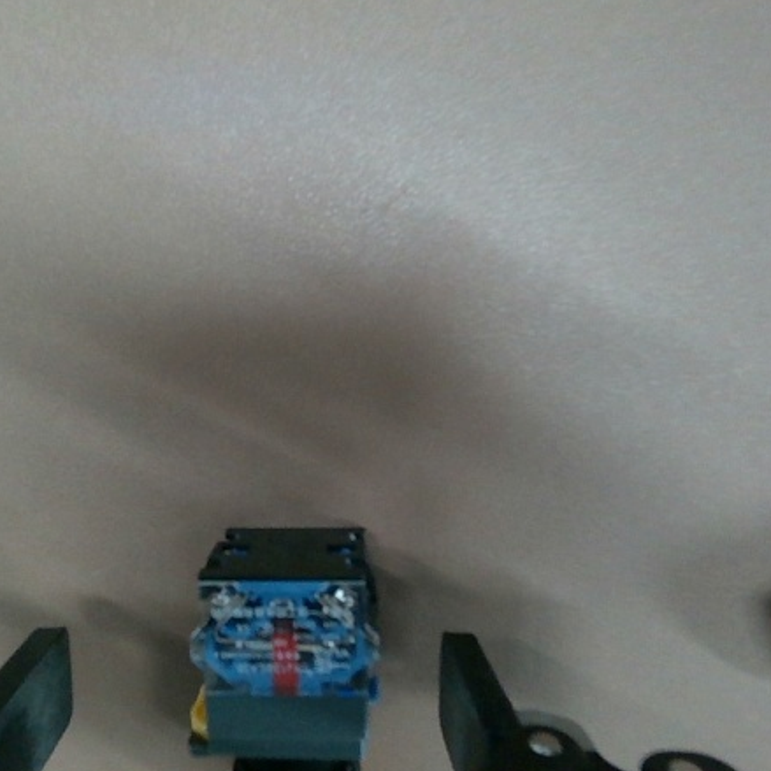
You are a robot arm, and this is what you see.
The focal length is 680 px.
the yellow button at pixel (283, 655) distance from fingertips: 4 centimeters
